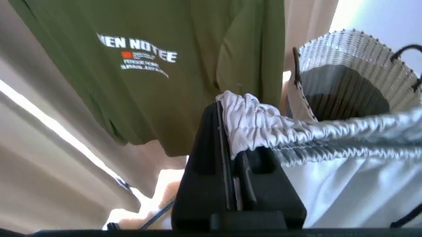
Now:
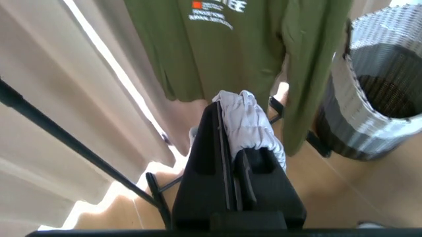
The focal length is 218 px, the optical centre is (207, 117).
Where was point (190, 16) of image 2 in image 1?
[122, 66]
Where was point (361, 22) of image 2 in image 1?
[307, 48]
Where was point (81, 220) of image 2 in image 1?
out of view
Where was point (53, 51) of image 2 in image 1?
out of view
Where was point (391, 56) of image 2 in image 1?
[339, 75]
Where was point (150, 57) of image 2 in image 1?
[88, 106]
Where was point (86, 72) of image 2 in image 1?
[10, 131]
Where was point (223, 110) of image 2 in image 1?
on the gripper
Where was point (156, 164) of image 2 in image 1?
[119, 211]
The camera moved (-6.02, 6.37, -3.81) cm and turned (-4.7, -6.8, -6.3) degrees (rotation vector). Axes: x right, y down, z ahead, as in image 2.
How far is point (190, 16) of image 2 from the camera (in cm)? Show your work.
Same point in image 1: (122, 66)
Lens distortion: small
With the camera's turn undone = (122, 66) rotated by (4.7, 6.8, 6.3) degrees = (156, 41)
Disparity in x = 156 - 190 = -34 px
Pixels from centre = 156 - 207 = -51 px
Depth = (focal length * move right - pixels from centre * move ahead) / disparity = (218 * (-6.02) - (-51) * (-3.81)) / (-34) = (-1312.36 - 194.31) / (-34) = -1506.67 / (-34) = 44.3 cm
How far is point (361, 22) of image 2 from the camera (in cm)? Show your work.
Same point in image 1: (307, 48)
Lens distortion: small
With the camera's turn undone = (307, 48) rotated by (4.7, 6.8, 6.3) degrees = (353, 36)
Disparity in y = 36 - 22 = 14 px
Pixels from centre = 36 - 117 = -81 px
Depth = (focal length * move down - pixels from centre * move ahead) / disparity = (218 * 6.37 - (-81) * (-3.81)) / 14 = (1388.66 - 308.61) / 14 = 1080.05 / 14 = 77.1 cm
